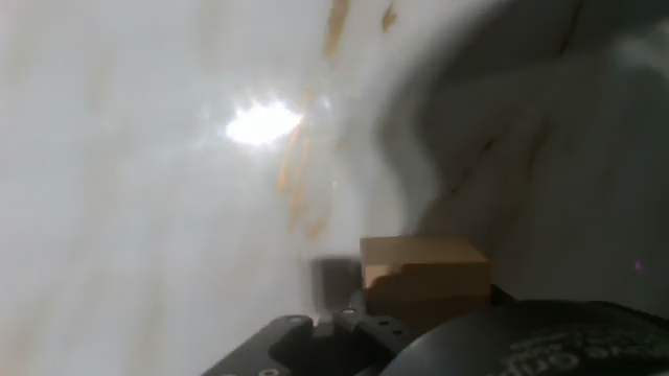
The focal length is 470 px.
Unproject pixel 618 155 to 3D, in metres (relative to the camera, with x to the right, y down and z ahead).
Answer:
(0.147, -0.018, 0.252)

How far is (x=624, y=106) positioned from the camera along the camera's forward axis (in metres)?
0.247

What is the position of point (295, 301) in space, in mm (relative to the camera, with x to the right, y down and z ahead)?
(-26, 64, 272)

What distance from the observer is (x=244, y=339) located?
0.909ft

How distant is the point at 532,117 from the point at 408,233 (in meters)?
0.090

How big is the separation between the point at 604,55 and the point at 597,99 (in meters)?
0.022

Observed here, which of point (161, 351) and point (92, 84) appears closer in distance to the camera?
point (92, 84)

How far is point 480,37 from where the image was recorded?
0.797 feet

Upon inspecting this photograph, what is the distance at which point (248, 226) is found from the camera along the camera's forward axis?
0.264 m

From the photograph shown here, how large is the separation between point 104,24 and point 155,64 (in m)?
0.032

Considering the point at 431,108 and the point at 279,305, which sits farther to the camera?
the point at 279,305

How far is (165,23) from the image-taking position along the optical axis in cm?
24.6

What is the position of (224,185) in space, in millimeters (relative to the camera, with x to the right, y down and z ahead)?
(-65, -2, 261)

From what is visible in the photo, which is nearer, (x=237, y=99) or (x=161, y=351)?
(x=237, y=99)

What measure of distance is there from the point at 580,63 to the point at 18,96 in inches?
11.69

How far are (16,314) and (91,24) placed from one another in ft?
0.569

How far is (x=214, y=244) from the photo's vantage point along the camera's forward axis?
26.7 cm

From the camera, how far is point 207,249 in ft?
0.877

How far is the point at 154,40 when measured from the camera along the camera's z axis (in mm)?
247

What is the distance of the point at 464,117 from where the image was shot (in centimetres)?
25.0

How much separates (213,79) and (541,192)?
0.186 metres
